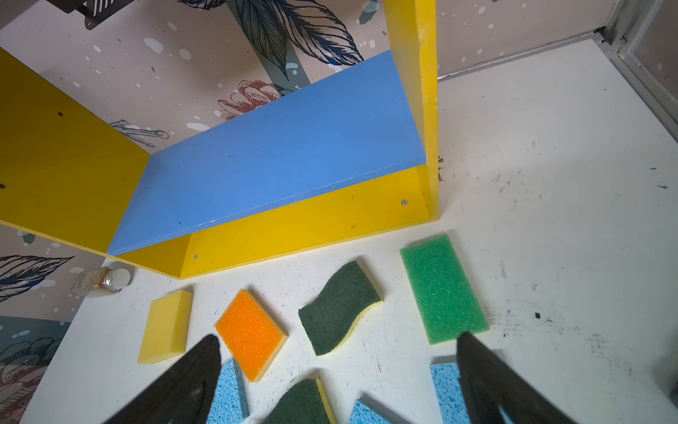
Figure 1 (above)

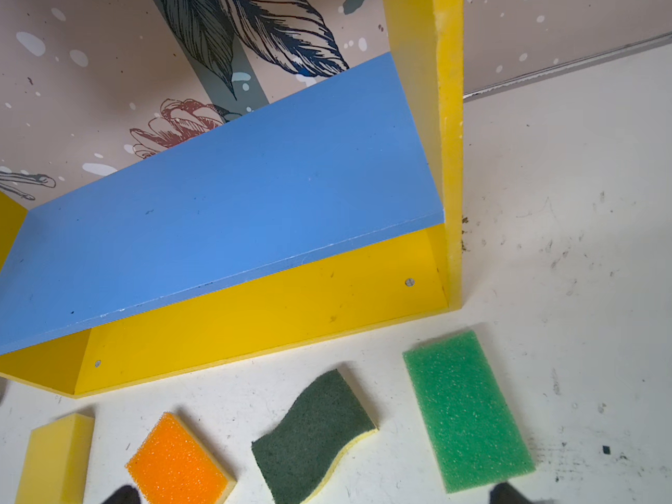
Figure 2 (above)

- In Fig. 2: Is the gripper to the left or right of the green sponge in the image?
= left
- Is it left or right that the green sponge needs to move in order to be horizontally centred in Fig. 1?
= left
